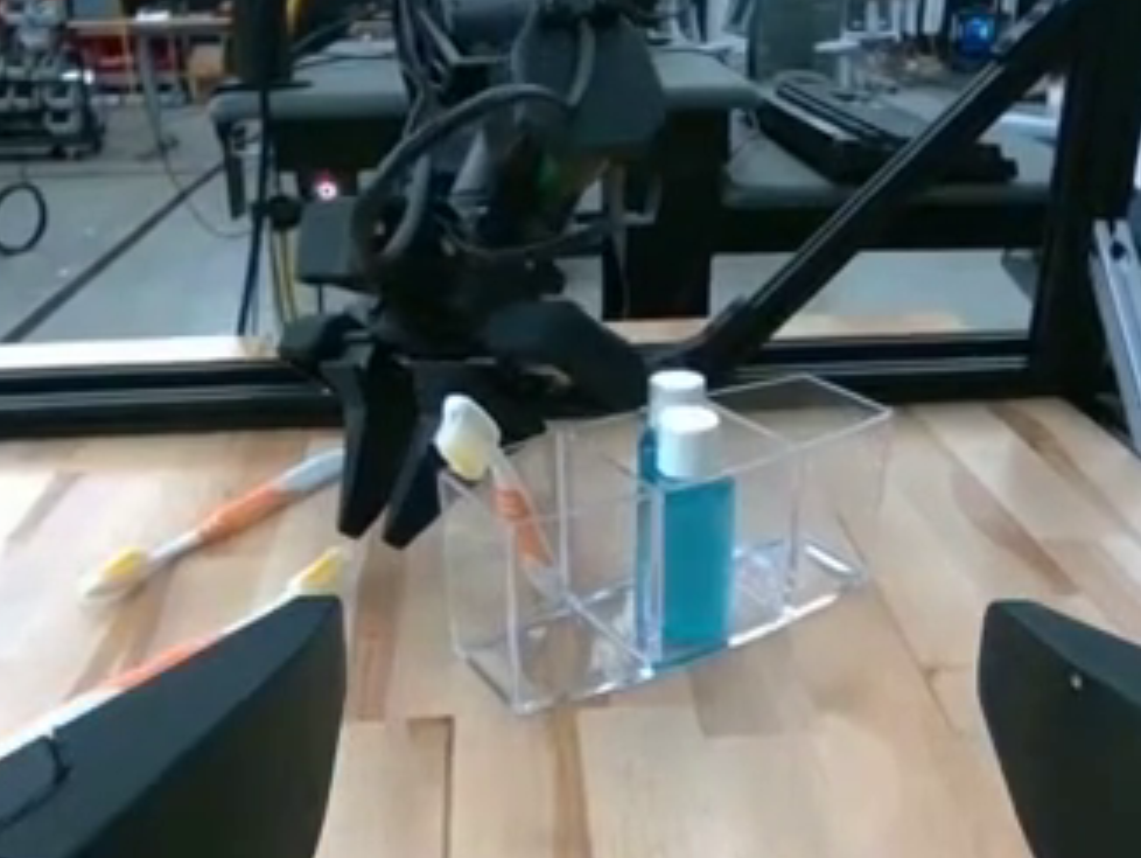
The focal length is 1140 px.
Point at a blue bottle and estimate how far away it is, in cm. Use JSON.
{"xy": [687, 429], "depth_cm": 40.7}
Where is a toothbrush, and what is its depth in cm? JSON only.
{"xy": [106, 590], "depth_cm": 48.8}
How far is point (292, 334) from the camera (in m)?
0.537
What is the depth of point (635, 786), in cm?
37.2
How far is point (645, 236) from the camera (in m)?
0.965
